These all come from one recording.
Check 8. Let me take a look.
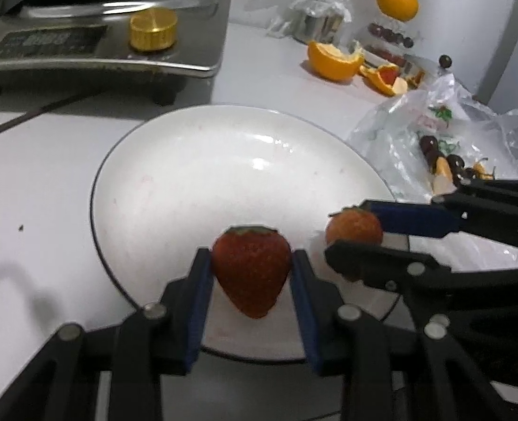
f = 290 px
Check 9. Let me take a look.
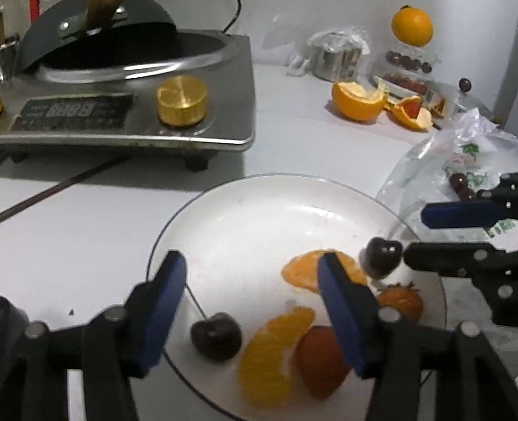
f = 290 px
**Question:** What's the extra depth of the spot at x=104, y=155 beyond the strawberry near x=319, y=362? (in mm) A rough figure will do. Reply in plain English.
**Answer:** Just about 152 mm.

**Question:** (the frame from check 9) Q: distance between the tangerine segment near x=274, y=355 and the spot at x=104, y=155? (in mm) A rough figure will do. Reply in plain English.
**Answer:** Around 259 mm, point to point.

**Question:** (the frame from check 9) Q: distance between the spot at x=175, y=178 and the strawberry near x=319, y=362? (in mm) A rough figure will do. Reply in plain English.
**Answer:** About 204 mm apart.

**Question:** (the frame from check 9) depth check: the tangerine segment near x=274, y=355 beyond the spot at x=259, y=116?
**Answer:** No.

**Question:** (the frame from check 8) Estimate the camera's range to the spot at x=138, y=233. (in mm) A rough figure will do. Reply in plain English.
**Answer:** The depth is 146 mm.

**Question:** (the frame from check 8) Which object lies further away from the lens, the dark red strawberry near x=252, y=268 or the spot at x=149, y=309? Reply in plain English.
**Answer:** The dark red strawberry near x=252, y=268 is more distant.

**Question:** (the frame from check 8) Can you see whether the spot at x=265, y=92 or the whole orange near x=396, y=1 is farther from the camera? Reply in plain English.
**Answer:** Looks like the whole orange near x=396, y=1.

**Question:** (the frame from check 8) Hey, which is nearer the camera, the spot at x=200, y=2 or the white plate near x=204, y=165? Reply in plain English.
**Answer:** The white plate near x=204, y=165, by the look of it.

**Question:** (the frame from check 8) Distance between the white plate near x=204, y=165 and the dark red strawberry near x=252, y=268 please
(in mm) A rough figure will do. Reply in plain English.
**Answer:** Roughly 111 mm in a straight line.

